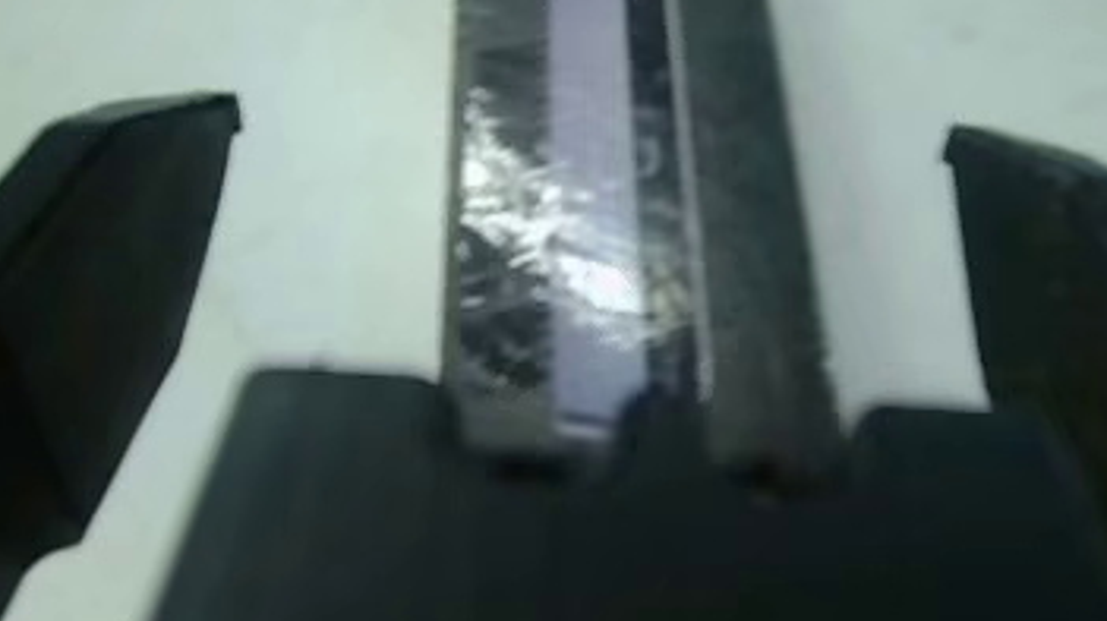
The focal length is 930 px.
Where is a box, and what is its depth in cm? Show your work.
Pixel: (626, 219)
Endpoints: (453, 209), (796, 179)
Size in pixels = sqrt((796 - 453)^2 + (209 - 179)^2) = 344 px
Actual size ≈ 5.2 cm
Depth = focal length * actual size / size in pixels = 930 * 5.2 / 344 = 14.1 cm
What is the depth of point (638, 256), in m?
0.136
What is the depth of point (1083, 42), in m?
0.181
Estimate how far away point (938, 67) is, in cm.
18.1
